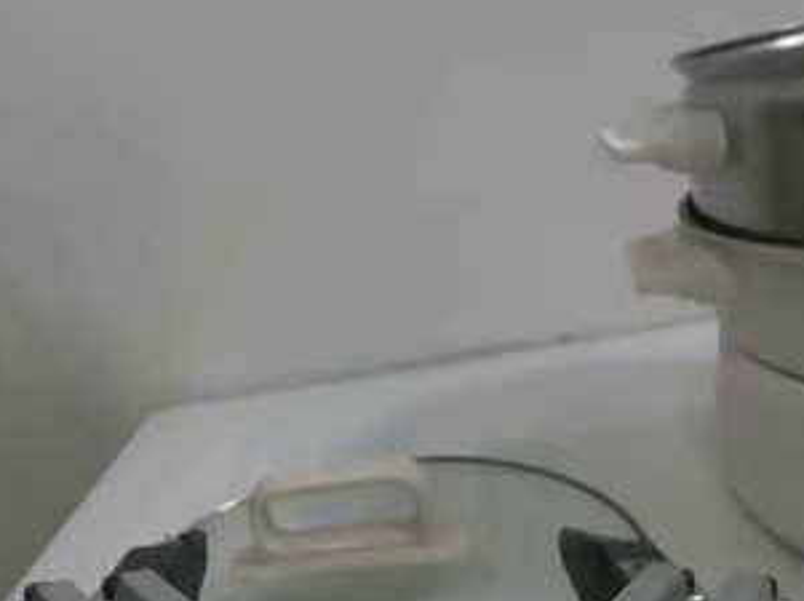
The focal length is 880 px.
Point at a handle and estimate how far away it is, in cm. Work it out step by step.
Position in the image: (679, 137)
Endpoints: (602, 138), (725, 138)
Apparent size = 725 - 602 = 123 px
True size ≈ 5.0 cm
Depth = focal length × true size / apparent size = 880 × 5.0 / 123 = 35.8 cm
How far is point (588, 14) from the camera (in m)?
0.655
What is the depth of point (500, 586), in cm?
41.7
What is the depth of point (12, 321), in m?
0.772
